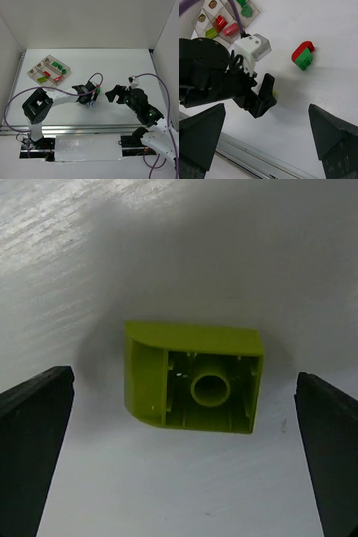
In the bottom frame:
**Question:** Fingertips to the yellow-green brick seen at (x=193, y=377), what's the distance, in centimeters?
**Answer:** 1.6 cm

